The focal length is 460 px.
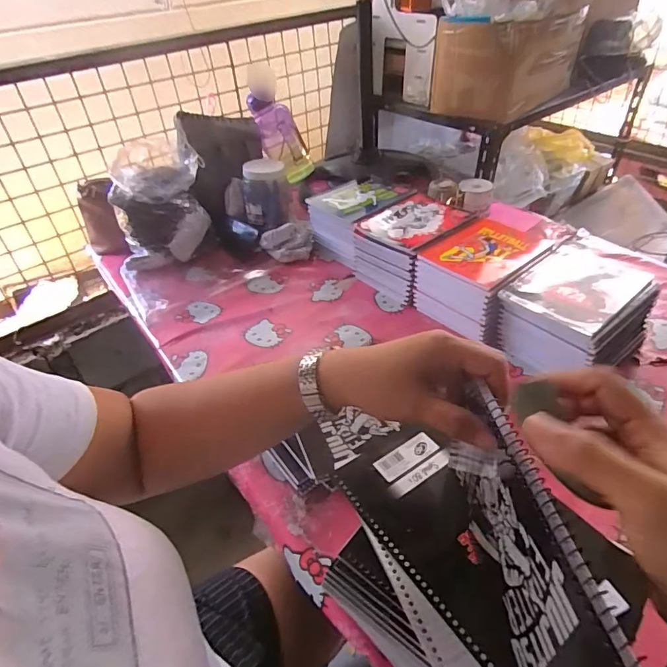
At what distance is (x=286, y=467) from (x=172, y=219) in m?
0.622

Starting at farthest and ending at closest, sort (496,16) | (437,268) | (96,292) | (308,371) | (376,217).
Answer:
1. (96,292)
2. (496,16)
3. (376,217)
4. (437,268)
5. (308,371)

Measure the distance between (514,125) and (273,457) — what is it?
3.451 feet

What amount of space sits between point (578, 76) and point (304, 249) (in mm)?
1009

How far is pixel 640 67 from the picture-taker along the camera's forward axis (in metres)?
1.403

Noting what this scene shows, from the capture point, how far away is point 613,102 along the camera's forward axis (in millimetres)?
1655

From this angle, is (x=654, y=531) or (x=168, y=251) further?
(x=168, y=251)

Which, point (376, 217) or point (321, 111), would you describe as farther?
point (321, 111)

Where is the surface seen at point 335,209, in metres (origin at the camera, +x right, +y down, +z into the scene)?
(0.004, -0.263, 0.976)

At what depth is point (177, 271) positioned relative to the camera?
1.031 m

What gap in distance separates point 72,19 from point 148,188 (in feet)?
5.499

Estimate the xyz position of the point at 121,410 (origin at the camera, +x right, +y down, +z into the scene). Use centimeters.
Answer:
(-18.4, 6.7, 39.9)

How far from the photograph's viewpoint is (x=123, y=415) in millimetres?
399

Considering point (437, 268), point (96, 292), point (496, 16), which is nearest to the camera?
point (437, 268)

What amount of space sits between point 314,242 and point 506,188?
26.90 inches

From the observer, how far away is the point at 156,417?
0.395m

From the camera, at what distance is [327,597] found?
19.87 inches

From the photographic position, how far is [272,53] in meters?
1.215

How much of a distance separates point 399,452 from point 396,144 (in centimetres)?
141.7

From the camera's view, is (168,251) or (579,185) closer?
(168,251)

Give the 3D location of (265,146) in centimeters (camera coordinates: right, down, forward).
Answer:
(-18.7, -51.9, 127.1)

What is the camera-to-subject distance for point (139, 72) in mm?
1040

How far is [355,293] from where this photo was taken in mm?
932
